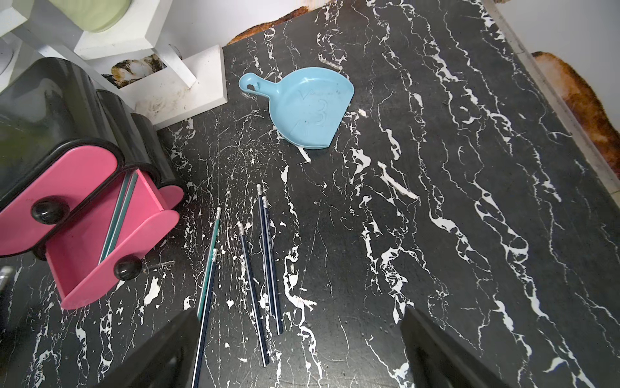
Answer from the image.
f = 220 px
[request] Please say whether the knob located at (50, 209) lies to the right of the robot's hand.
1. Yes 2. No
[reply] 2
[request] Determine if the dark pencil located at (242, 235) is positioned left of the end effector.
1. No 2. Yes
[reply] 2
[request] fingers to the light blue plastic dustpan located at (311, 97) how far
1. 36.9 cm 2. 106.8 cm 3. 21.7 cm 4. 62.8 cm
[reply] 1
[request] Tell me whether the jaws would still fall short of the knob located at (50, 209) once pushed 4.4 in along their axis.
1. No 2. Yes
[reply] 2
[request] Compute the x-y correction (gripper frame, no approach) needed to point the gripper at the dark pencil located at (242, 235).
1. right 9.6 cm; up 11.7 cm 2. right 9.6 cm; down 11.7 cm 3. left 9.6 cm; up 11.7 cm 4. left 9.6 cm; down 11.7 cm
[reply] 4
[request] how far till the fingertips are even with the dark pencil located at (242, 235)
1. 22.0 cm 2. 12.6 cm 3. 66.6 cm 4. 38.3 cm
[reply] 1
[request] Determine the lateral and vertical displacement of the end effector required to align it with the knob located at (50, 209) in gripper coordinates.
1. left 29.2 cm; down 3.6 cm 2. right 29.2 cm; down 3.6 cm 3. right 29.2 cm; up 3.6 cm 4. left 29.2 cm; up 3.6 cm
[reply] 1
